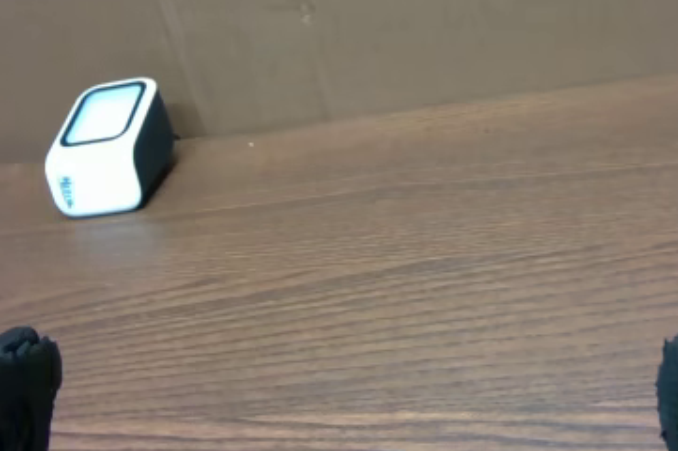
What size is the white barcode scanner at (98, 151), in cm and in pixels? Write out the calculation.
Real size ≈ 11.9 cm
Edges: (45, 165), (171, 133)
Apparent size = √((171 - 45)² + (165 - 133)²) = 130 px
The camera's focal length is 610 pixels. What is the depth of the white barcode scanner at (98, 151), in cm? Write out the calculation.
Distance = focal length × real size / apparent size = 610 × 11.9 / 130 = 55.8 cm
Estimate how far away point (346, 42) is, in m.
0.620
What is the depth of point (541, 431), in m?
0.279
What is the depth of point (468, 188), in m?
0.477
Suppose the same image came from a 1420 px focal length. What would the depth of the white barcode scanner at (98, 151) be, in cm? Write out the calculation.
Distance = focal length × real size / apparent size = 1420 × 11.9 / 130 = 130.0 cm
